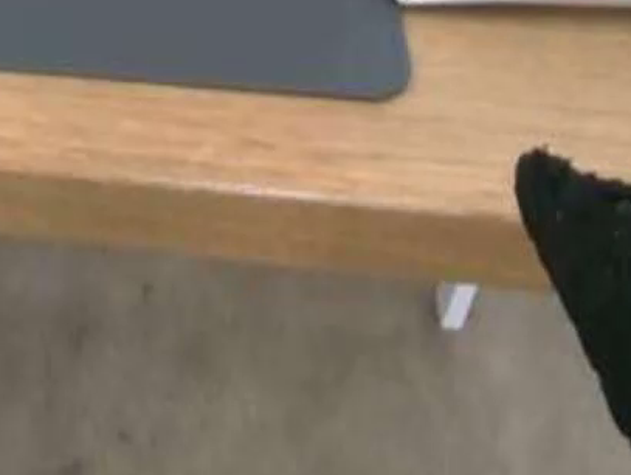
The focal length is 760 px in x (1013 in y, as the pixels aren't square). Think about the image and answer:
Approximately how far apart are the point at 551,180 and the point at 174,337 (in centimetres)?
108.4

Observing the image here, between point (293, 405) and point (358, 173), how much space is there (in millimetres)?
963

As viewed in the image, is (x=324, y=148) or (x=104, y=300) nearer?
(x=324, y=148)

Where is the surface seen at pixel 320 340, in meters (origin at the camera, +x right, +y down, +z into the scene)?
(0.001, 0.122, 1.232)

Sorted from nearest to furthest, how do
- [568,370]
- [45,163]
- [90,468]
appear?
1. [45,163]
2. [90,468]
3. [568,370]

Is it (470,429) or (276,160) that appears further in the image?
(470,429)

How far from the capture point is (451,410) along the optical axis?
1.231 meters

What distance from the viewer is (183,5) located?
25.7cm

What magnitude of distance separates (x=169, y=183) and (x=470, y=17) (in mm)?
116

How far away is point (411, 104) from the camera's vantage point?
9.78 inches

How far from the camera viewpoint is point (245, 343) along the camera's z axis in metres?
1.202

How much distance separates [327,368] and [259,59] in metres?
0.987

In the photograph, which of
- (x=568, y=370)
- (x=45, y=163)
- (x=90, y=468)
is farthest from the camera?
(x=568, y=370)

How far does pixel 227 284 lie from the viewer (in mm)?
1238

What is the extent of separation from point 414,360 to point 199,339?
34.1cm

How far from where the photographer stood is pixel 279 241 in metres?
0.237

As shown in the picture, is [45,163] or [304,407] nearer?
[45,163]

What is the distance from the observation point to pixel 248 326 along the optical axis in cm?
121.4

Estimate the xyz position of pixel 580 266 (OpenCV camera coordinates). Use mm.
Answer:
(38, 3, 123)

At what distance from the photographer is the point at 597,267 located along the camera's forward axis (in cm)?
12.0

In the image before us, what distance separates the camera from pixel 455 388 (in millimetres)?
1249

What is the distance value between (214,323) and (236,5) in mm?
966

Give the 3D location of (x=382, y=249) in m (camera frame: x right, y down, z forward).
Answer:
(0.019, 0.002, 0.239)
